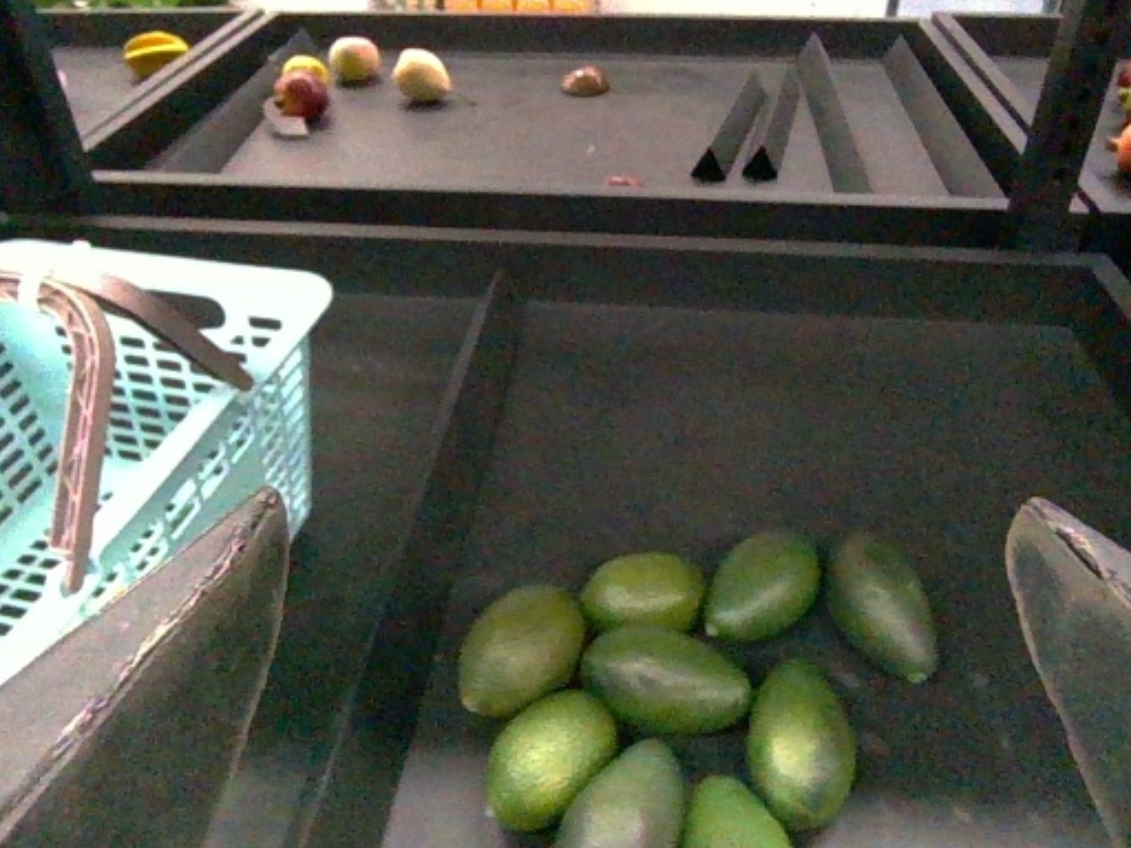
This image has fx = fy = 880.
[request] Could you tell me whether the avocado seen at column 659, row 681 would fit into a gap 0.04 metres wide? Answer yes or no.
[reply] no
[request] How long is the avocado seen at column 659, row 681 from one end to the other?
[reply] 0.096 metres
